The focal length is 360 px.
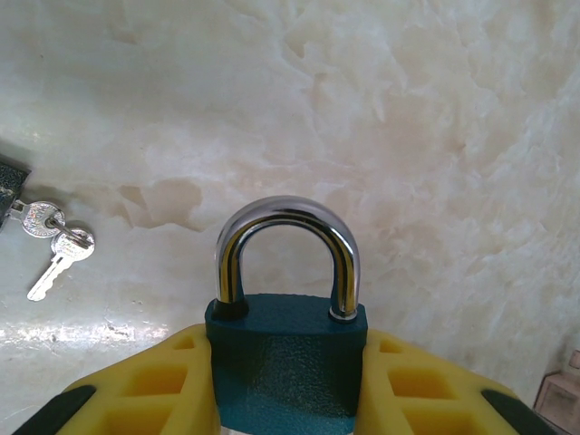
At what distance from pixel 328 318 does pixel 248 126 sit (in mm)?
135

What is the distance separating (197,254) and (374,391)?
0.147 meters

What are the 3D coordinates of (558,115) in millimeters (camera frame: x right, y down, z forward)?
(250, -96, 321)

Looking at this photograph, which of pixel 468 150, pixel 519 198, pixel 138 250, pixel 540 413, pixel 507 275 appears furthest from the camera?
pixel 540 413

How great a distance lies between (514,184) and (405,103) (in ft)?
0.503

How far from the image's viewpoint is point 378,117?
0.752 ft

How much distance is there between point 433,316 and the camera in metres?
0.307

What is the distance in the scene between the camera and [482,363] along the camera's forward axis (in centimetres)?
36.4

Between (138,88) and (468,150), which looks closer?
(138,88)

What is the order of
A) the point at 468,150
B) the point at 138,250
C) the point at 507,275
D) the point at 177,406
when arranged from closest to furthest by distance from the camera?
the point at 177,406 → the point at 138,250 → the point at 468,150 → the point at 507,275

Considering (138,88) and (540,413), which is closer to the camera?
(138,88)

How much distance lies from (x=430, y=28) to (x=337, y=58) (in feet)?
0.253

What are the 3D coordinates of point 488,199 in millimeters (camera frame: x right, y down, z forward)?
(176, -18, 303)

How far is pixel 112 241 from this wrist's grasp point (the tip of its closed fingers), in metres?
0.119

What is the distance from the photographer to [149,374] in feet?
0.230

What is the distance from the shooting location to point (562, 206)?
0.362 metres

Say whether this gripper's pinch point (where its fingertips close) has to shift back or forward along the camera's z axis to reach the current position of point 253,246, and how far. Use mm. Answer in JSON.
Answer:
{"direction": "forward", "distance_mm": 116}

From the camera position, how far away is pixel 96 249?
17.2cm

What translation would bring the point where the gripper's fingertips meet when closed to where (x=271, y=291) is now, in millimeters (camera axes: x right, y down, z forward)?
(-9, 11, 134)

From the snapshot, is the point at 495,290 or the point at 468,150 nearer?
the point at 468,150

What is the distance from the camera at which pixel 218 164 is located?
0.621ft

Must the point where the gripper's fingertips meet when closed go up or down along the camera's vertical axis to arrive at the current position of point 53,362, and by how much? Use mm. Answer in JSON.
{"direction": "down", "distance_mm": 37}

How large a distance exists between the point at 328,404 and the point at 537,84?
0.336 meters

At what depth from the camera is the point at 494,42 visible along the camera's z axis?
261 millimetres

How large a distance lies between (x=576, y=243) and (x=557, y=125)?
0.506ft

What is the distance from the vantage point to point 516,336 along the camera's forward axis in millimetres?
383

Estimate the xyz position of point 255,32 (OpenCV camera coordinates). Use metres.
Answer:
(-0.015, -0.096, 0.181)
